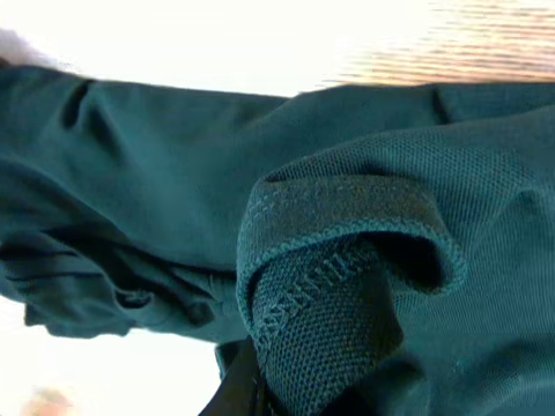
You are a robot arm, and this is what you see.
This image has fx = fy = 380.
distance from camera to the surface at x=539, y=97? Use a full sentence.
The scene depth at the surface at x=539, y=97 is 13.5 cm.
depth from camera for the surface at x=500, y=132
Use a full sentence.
The surface at x=500, y=132 sits 12.6 cm from the camera.
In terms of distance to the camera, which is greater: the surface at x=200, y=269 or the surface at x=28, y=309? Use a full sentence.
Seen from the camera, of the surface at x=200, y=269 and the surface at x=28, y=309 the further one is the surface at x=28, y=309.
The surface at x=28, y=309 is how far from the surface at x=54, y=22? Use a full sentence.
Measured point to point, the surface at x=54, y=22 and the surface at x=28, y=309 are 18.2 cm apart.
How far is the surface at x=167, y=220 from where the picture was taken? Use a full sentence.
The surface at x=167, y=220 sits 20.3 cm from the camera.
